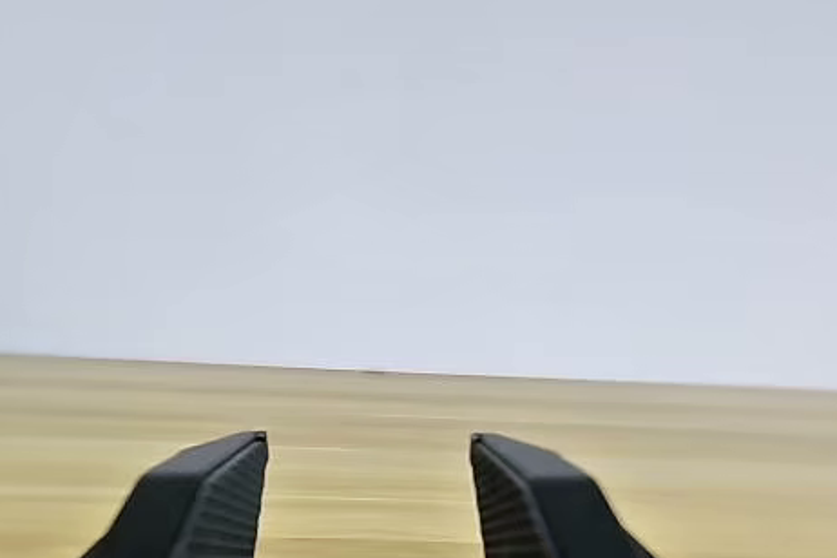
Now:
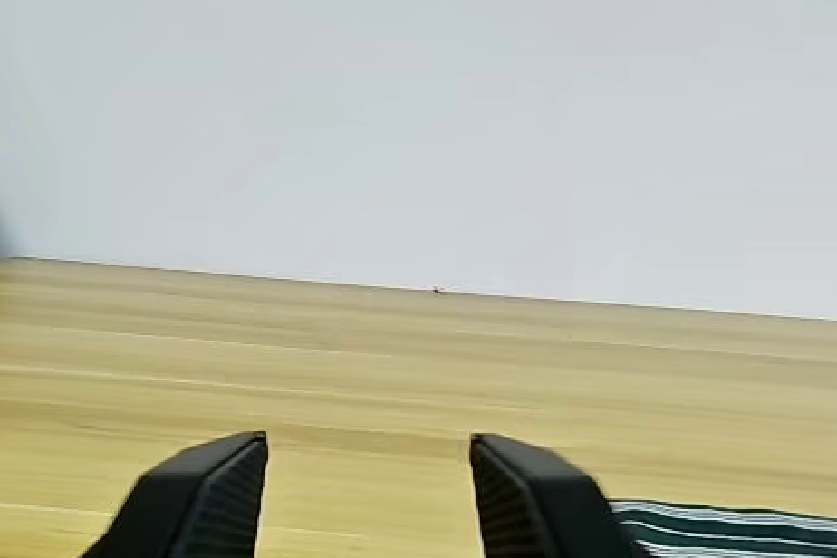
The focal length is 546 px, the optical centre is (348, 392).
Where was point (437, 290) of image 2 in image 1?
[374, 371]
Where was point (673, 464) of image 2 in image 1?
hidden
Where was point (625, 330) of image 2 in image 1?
[551, 406]
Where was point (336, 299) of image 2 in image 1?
[280, 386]
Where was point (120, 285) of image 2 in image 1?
[57, 381]
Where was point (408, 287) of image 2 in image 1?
[349, 368]
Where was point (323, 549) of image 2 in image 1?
out of view
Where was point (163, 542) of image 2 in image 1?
on the gripper
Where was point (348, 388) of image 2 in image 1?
[304, 490]
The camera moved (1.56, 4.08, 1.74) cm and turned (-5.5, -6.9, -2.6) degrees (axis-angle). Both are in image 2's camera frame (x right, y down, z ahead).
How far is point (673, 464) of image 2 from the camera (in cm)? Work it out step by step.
In image 1: hidden, so can't triangulate
Depth ≈ 37.1 cm
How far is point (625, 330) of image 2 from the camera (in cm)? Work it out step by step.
In image 1: (551, 406)
Lens distortion: small
With the camera's turn undone = (551, 406) rotated by (5.5, 6.9, 2.6) degrees = (630, 364)
Disparity in y = 364 - 330 = 34 px
Pixels from centre = 364 - 392 = -28 px
Depth = (focal length · move down - pixels from centre · move ahead) / disparity = (546 · 4.08 - (-28) · 1.74) / 34 = (2227.68 - (-48.72)) / 34 = 2276.4 / 34 = 67.0 cm
